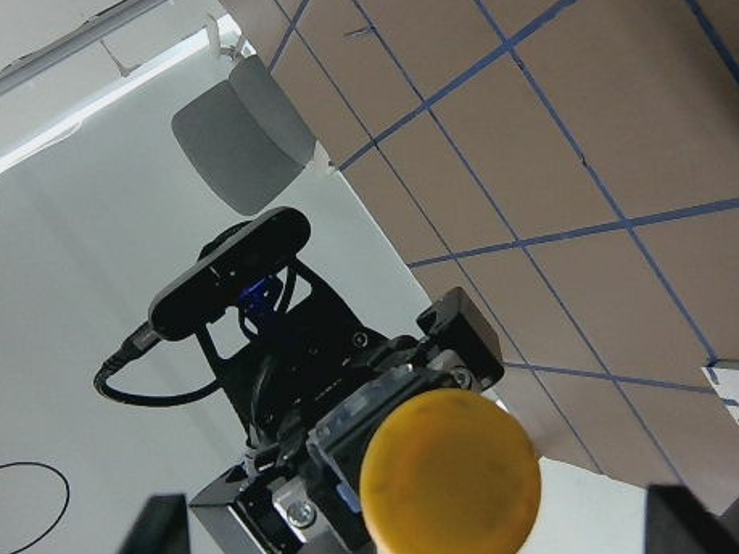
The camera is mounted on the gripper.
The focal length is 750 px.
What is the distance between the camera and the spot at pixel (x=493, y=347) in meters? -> about 0.294 m
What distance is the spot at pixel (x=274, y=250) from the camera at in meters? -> about 0.356 m
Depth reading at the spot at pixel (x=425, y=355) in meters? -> about 0.298 m
